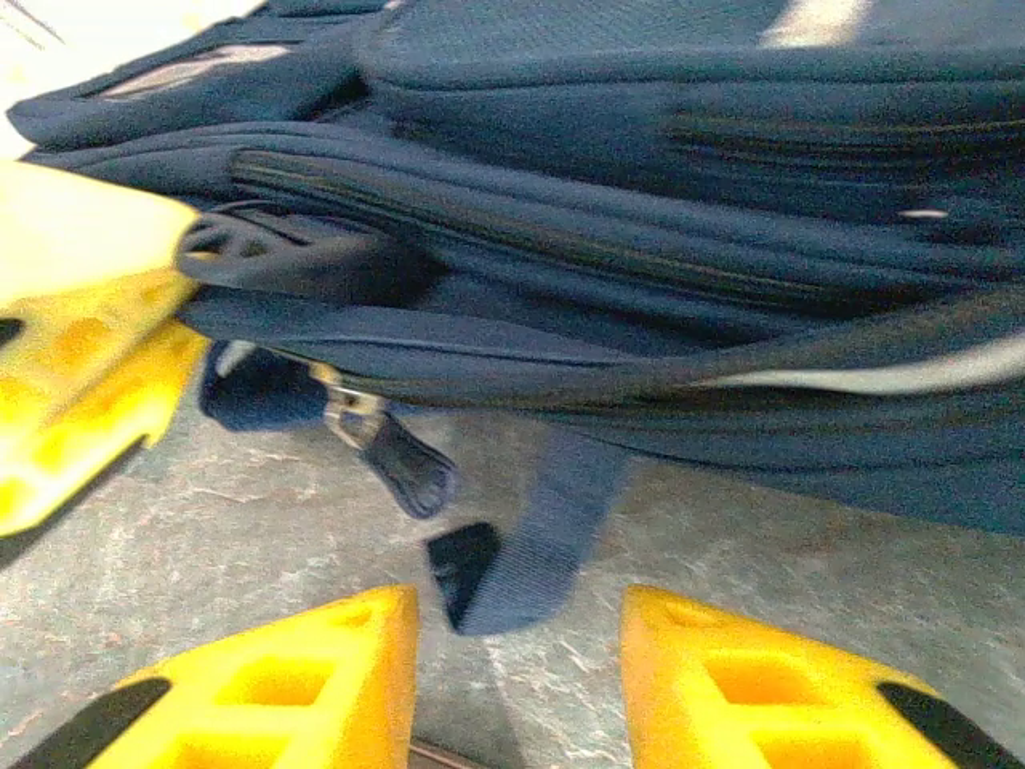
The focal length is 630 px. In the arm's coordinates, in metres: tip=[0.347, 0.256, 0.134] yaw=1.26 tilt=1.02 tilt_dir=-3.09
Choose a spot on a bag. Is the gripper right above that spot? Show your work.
Bag: pixel (468, 268)
Going straight down, the gripper lands at: (722, 654)
Offset right in the picture ≈ -0.009 m
Offset up in the picture ≈ 0.064 m
Picture right, in the arm's axes = (cos(yaw), sin(yaw)) = (cos(1.26), sin(1.26)) = (0.306, 0.952)
Picture up, in the arm's axes = (-sin(yaw), cos(yaw)) = (-0.952, 0.306)
Move = offset right × picture right + offset up × picture up = -0.009 × (0.306, 0.952) + 0.064 × (-0.952, 0.306) = (-0.064, 0.011) m
Target = tip + move = (0.347, 0.256) + (-0.064, 0.011) = (0.283, 0.267) m
Distance to move = √((-0.064)² + 0.011²) = 0.065 m
Lined up (within 0.02 m)? 0.065 ≥ 0.02, so no
